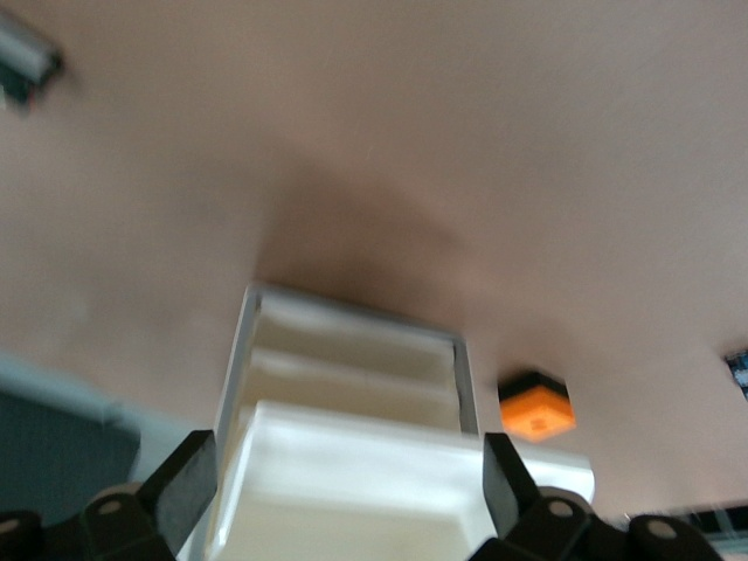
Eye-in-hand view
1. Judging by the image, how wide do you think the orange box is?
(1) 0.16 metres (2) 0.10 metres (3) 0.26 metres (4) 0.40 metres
2
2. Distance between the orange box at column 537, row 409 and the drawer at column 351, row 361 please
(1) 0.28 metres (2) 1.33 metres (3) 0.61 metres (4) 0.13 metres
1
